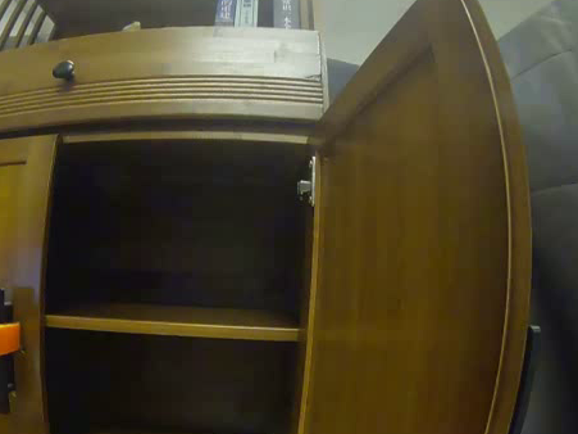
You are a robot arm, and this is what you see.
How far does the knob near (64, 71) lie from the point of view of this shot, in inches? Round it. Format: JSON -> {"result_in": 15}
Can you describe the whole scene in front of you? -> I see a brown wooden cabinet with its right-hand door swung open, showing a dark interior with a shelf across it. Above the opening is a drawer front with a dark knob and horizontal grooves, and part of some books can be seen higher up. Something orange and black is at the left edge, and a dark grey surface is on the right.
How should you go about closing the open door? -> Push its free edge gently so it swings on its hinge, keeping your gripper clear of the gap as it shuts.
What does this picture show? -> It shows a wooden cabinet with one door open and a dark, shelved space inside.
